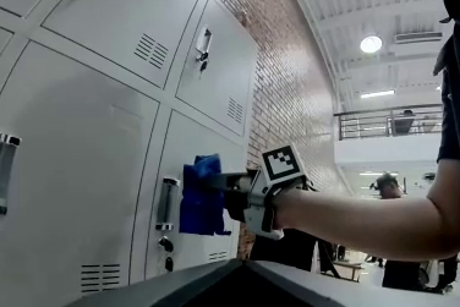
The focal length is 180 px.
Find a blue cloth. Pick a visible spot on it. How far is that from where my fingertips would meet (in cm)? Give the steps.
Where the fingertips would meet: at (255, 257), depth ≈ 11.0 cm
Blue cloth: at (202, 204), depth ≈ 34.2 cm
Ahead = object depth − fingertip depth = 34.2 − 11.0 = 23.2 cm
Right of the fingertips ≈ -8.4 cm
Down from the fingertips ≈ 0.7 cm
Straight-line distance = √(ahead² + right² + down²) = √(23.2² + (-8.4)² + 0.7²) = 24.7 cm
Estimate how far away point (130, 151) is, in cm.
29.7
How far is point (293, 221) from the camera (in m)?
0.30
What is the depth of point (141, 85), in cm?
31.0
